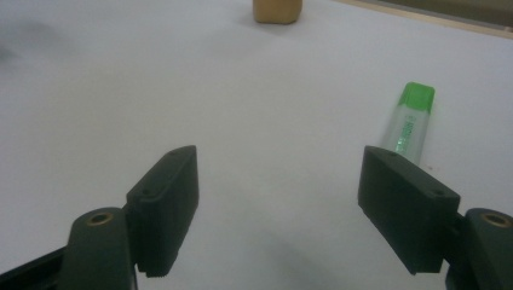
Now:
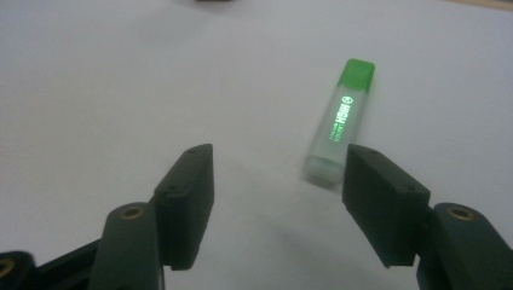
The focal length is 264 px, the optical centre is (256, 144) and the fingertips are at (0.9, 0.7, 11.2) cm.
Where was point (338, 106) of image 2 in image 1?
[402, 124]
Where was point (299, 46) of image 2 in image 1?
[358, 68]
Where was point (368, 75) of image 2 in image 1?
[428, 98]
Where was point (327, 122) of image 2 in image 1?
[391, 138]
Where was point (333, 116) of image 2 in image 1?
[397, 133]
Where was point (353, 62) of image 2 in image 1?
[413, 85]
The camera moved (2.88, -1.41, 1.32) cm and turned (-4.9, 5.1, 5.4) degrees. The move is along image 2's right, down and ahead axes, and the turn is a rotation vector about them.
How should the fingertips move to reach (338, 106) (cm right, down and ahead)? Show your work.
Match in image 1: (402, 124)
Lens distortion: small
Without the rotation = (402, 124) rotated by (4.9, -5.1, -5.4) degrees = (371, 90)
Shift in x = 371 - 338 = 33 px
Pixels from centre = 371 - 256 = 115 px
Depth = (focal length * move right - pixels from centre * move ahead) / shift = (264 * 2.88 - 115 * 1.32) / 33 = (760.32 - 151.8) / 33 = 608.52 / 33 = 18.4 cm
Right of the camera = (x - centre x) * depth / focal length = (338 - 256) * 18.4 / 264 = 5.7 cm
Down from the camera = (y - centre y) * depth / focal length = (106 - 144) * 18.4 / 264 = -2.6 cm
Offset = (right, down, depth) - fingertips = (5.7, -2.6, 18.4) - (0.9, 0.7, 11.2) = (4.8, -3.3, 7.2) cm
Between the fingers? no
